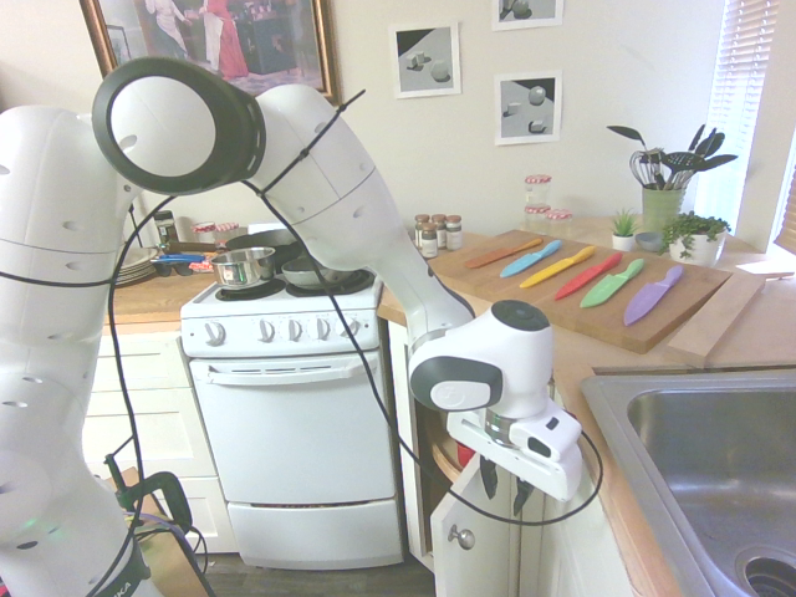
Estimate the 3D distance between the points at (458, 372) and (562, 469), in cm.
18.9
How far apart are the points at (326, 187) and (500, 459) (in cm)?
45.5
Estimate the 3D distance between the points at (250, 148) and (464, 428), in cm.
49.3
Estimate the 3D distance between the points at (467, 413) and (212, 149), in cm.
48.9
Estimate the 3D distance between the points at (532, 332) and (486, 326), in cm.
5.2
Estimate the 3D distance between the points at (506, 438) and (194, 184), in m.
0.47
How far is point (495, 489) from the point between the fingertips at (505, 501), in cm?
2.3
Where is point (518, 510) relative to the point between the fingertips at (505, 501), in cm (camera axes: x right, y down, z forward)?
1.1, 0.0, -3.1
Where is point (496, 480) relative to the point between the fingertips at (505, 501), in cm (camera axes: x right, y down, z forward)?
-1.3, -3.1, 0.4
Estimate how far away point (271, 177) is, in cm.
44.3
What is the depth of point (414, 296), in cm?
64.7
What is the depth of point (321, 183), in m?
0.45
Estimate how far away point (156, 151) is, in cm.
34.8
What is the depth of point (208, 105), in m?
0.36
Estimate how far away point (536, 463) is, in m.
0.64
